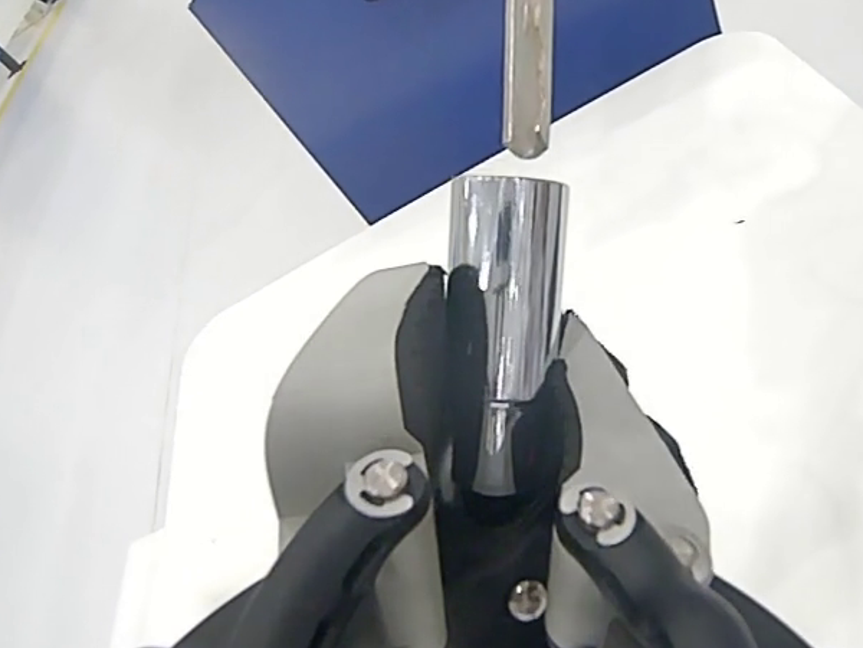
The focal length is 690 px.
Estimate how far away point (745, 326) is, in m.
0.412
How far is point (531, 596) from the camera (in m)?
0.107
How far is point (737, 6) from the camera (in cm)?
165.1
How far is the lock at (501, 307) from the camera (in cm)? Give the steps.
Real size ≈ 5.0 cm
Endpoints: (490, 491), (510, 176)
Size in pixels = √((510 − 490)² + (491 − 176)²) = 316 px
Distance from the camera = focal length × real size / size in pixels = 690 × 5.0 / 316 = 10.9 cm
